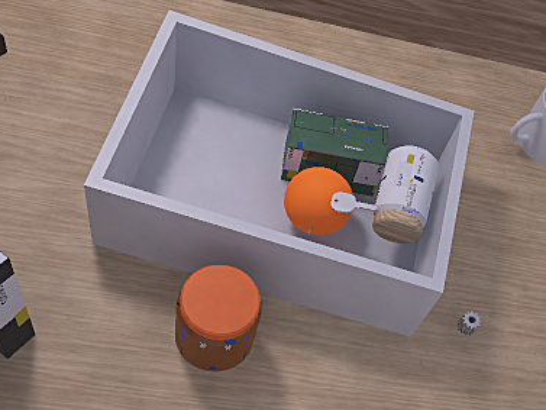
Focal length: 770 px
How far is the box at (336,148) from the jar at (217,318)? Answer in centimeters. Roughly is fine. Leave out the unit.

28

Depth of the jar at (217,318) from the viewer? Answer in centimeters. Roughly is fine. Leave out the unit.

77

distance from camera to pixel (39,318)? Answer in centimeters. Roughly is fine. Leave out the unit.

85

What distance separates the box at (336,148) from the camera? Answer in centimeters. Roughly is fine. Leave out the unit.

93

